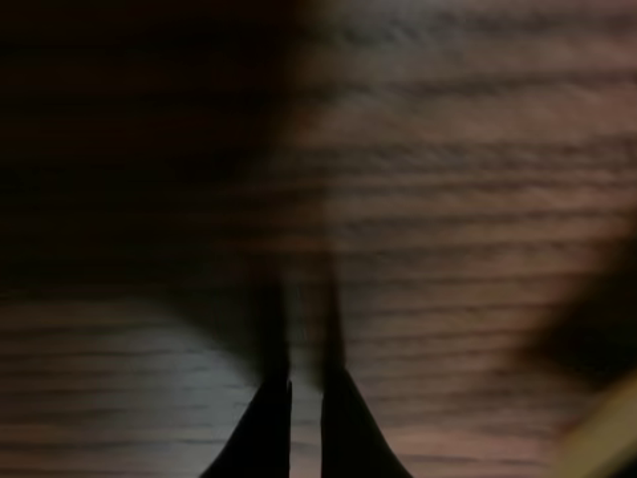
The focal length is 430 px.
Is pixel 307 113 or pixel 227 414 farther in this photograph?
pixel 227 414

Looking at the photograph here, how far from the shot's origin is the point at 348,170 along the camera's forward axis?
72 mm

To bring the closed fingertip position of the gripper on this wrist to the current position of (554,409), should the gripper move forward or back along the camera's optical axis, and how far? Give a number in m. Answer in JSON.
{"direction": "forward", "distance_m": 0.021}

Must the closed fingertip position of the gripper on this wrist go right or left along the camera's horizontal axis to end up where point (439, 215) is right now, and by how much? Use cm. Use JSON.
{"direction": "right", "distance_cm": 2.8}

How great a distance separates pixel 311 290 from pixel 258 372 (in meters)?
0.02

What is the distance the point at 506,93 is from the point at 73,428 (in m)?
0.11

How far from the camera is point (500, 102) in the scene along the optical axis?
0.231ft

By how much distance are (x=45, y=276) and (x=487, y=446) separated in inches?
4.62

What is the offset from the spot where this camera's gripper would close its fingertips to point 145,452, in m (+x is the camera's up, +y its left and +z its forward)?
(-0.017, 0.036, 0.006)

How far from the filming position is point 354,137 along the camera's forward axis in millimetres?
69

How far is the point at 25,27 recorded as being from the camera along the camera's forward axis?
0.179 ft

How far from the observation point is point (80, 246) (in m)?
0.07

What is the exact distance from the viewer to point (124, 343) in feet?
0.27

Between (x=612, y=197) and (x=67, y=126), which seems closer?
(x=67, y=126)

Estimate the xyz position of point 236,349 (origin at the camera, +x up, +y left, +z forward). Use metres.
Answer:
(-0.023, 0.017, 0.088)

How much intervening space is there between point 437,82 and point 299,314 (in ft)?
0.16

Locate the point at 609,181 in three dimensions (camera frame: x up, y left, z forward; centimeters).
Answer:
(1.1, -5.4, 8.1)

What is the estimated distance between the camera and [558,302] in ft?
0.31

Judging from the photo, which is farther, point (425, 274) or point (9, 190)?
point (425, 274)

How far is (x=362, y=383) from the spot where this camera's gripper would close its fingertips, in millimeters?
16

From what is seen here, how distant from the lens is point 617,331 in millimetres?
103

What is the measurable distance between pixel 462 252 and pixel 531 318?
27 millimetres

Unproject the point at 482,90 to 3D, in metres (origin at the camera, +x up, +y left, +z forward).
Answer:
(0.023, -0.026, 0.069)

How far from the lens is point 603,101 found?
2.88 inches

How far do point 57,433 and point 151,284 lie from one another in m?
0.05
